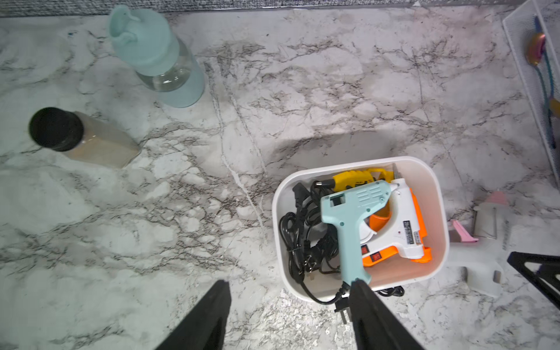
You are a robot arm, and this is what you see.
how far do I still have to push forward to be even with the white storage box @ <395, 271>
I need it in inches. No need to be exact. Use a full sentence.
The forward offset of the white storage box @ <395, 271> from the gripper's fingertips along the tool axis is 5 inches.
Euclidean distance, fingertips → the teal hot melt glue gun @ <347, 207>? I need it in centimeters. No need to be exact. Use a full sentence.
The teal hot melt glue gun @ <347, 207> lies roughly 18 centimeters from the fingertips.
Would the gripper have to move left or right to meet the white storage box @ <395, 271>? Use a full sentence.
To bring the tool in line with the white storage box @ <395, 271>, nudge it right.
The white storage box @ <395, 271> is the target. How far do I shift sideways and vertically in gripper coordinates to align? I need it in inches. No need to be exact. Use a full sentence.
Aligning the claw with the white storage box @ <395, 271> in the gripper's frame takes 6 inches right and 6 inches down.
